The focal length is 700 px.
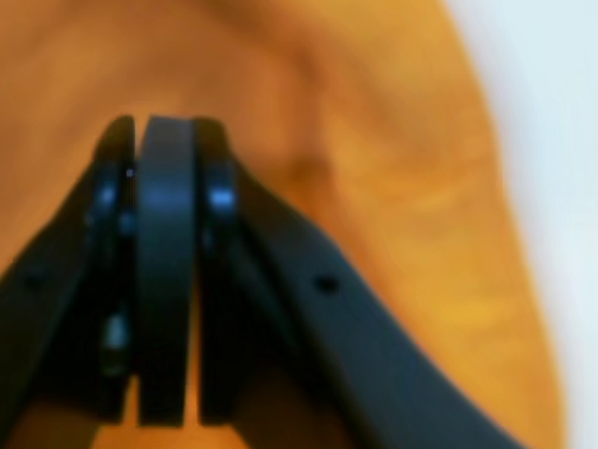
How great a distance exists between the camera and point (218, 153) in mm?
100

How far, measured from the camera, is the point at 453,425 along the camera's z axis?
0.067 m

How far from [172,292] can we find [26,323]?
0.86 inches

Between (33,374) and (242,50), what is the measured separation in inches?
3.72

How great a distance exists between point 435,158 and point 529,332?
0.137ft

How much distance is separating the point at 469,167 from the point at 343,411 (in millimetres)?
94

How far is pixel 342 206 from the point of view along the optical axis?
151mm

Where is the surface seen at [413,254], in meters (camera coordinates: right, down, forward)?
(0.023, 0.006, 0.153)

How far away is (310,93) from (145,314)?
0.073 metres

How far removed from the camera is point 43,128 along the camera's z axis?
143 millimetres

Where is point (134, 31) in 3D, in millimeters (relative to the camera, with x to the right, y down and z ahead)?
(-34, -40, 142)

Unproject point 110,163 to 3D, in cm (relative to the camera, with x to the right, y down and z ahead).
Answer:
(-2.7, -0.9, 9.8)

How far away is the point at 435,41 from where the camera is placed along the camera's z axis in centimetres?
14.6

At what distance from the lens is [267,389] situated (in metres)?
0.086

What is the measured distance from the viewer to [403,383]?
0.071 metres

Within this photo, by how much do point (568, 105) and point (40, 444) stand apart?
0.398 ft

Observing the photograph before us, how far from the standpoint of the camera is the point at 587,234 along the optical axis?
0.504 feet

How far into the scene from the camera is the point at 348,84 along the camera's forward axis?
14.7cm
